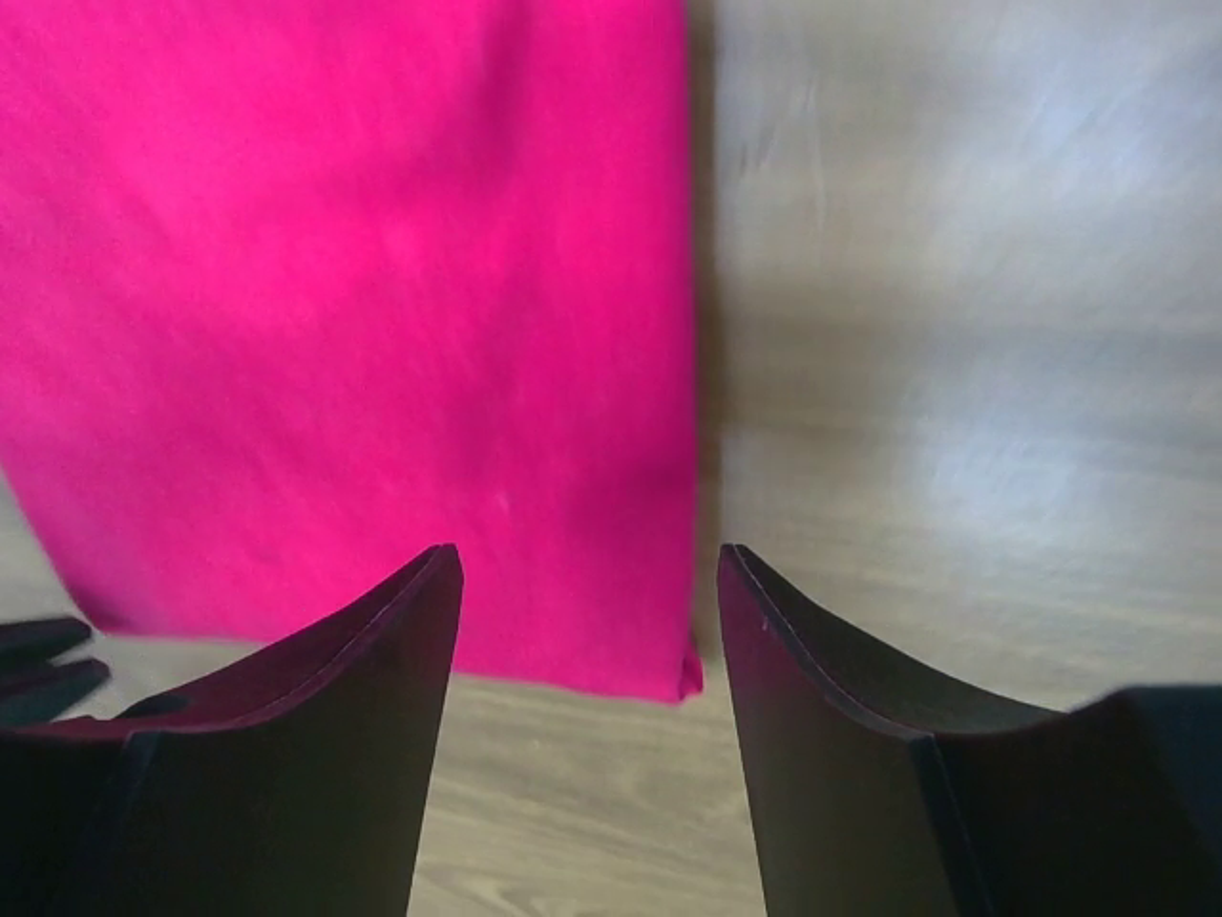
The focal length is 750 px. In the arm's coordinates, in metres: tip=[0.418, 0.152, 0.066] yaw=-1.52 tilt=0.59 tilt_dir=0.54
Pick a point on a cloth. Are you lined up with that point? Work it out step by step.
Cloth: pixel (346, 262)
Where the gripper would land: (634, 496)
Error right in the picture ≈ -0.069 m
Error up in the picture ≈ 0.054 m
Picture right, in the arm's axes = (cos(yaw), sin(yaw)) = (cos(-1.52), sin(-1.52)) = (0.051, -0.999)
Picture up, in the arm's axes = (-sin(yaw), cos(yaw)) = (0.999, 0.051)
Move = error right × picture right + error up × picture up = -0.069 × (0.051, -0.999) + 0.054 × (0.999, 0.051) = (0.050, 0.072) m
New position = tip + move = (0.418, 0.152) + (0.050, 0.072) = (0.468, 0.224) m
Length of the move = √(0.050² + 0.072²) = 0.088 m
Lined up (within 0.02 m)? 0.088 ≥ 0.02, so no
